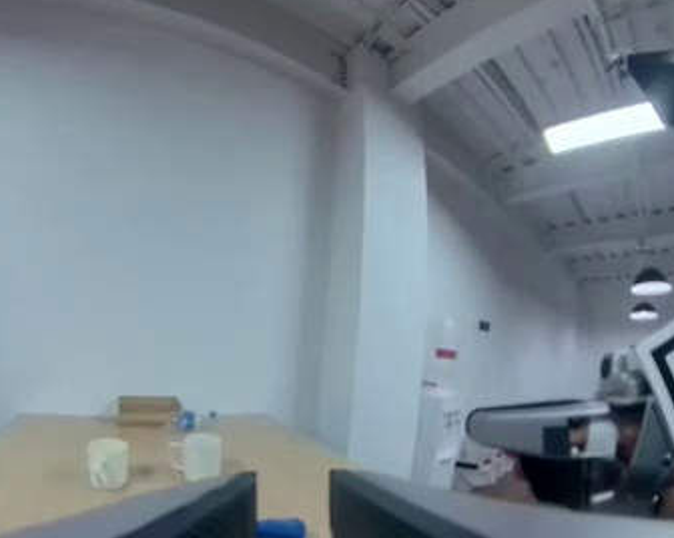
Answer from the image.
estimated 3D distance, point column 143, row 249 to point column 129, row 302 (metres):
0.204
closest between point column 476, row 167 and point column 143, row 249:
point column 143, row 249
camera range to point column 125, row 406 (metres):
0.776
depth reading for point column 129, row 302 (metres):
0.911
point column 241, row 119 depth (metres):
1.321
depth of point column 285, row 231 (metres):
1.377
viewer distance to point column 191, row 272 (metres):
1.077
estimated 3D distance, point column 241, row 119 to point column 191, row 272 (metres):
0.762
